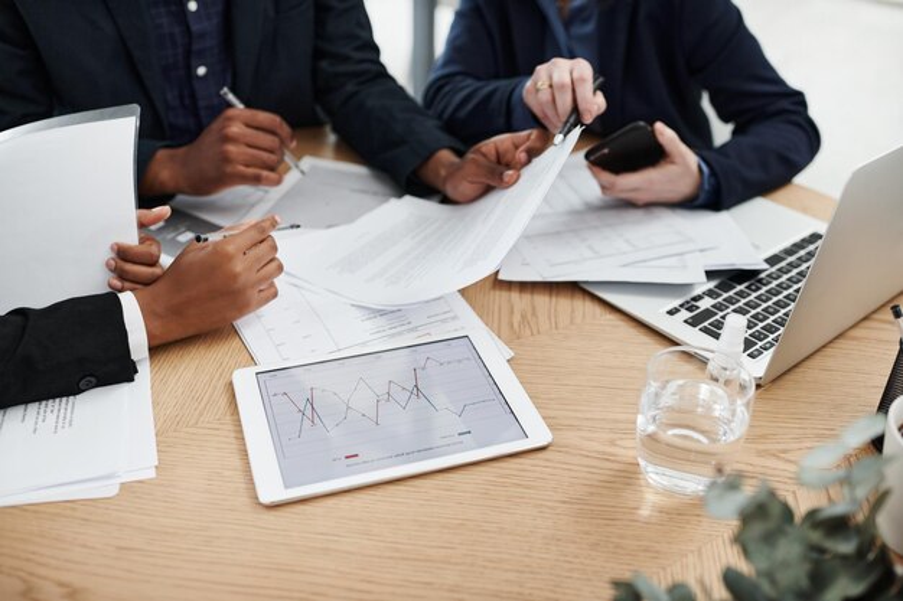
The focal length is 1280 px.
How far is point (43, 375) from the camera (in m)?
1.04
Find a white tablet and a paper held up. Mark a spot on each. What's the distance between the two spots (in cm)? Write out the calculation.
White tablet: pixel (382, 415), depth: about 104.1 cm
Paper held up: pixel (421, 241), depth: about 124.8 cm
Gap across the image: about 15.3 cm
Depth gap = 124.8 - 104.1 = 20.7 cm
Distance = sqrt(gap across the image^2 + depth gap^2) = sqrt(15.3^2 + 20.7^2) = 25.7 cm
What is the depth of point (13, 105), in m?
1.36
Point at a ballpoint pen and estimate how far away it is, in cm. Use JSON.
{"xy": [231, 234], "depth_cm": 119.2}
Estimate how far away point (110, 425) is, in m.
1.02
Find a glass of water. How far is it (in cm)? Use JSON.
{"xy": [691, 417], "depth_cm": 101.4}
